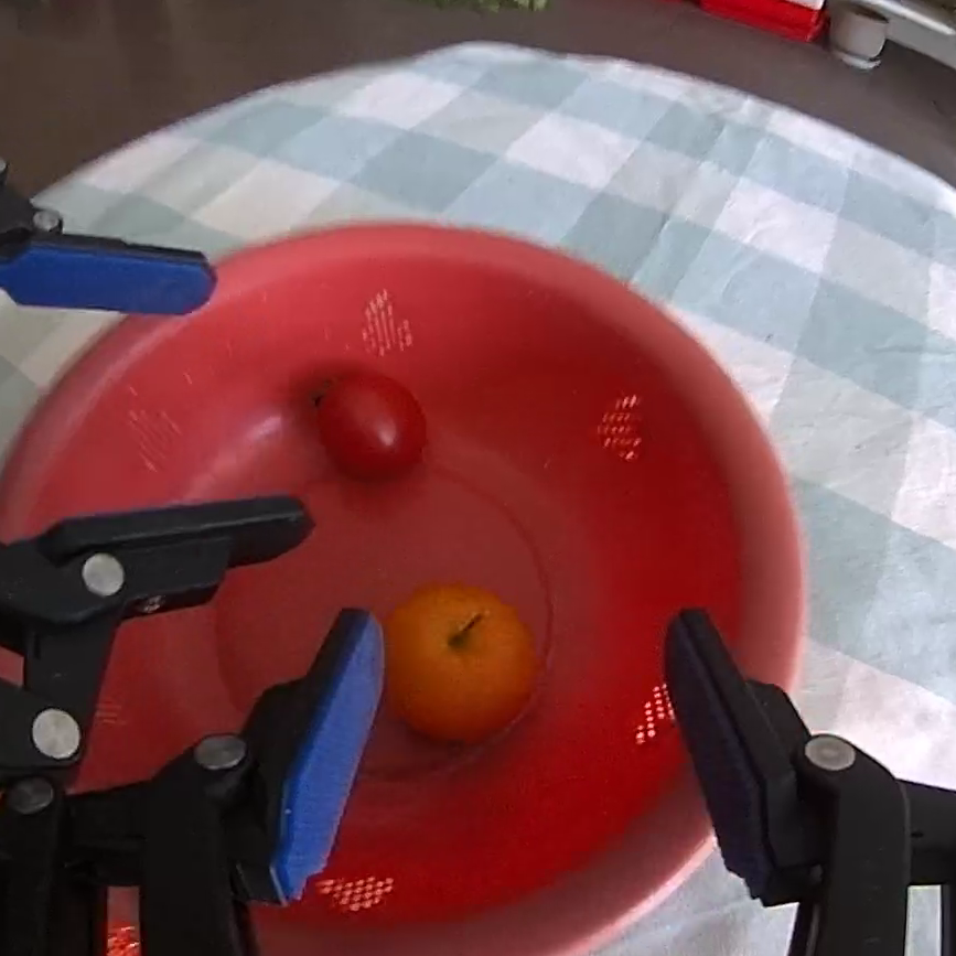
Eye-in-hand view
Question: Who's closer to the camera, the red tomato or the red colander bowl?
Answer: the red colander bowl

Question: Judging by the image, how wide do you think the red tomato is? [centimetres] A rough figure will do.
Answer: 3 centimetres

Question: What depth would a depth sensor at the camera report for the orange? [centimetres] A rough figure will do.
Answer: 15 centimetres

